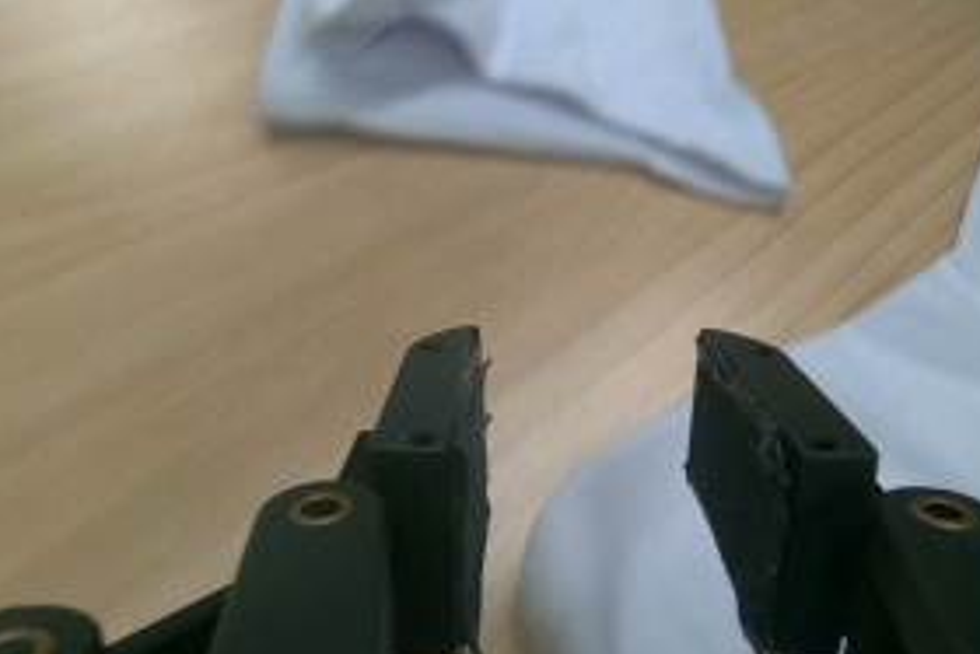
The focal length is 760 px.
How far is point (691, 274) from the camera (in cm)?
18.6
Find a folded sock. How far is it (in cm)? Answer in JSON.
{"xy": [533, 75], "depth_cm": 19.7}
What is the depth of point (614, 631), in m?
0.146
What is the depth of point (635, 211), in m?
0.193
